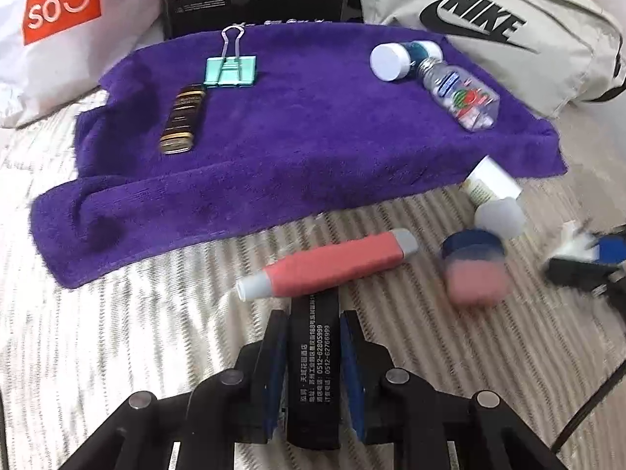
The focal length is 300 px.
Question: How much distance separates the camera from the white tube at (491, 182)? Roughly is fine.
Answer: 6 inches.

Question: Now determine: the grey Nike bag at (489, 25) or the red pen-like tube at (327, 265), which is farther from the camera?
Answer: The grey Nike bag.

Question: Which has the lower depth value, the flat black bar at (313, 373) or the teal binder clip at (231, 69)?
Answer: The flat black bar.

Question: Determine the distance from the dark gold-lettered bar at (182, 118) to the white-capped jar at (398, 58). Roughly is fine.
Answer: 7 inches.

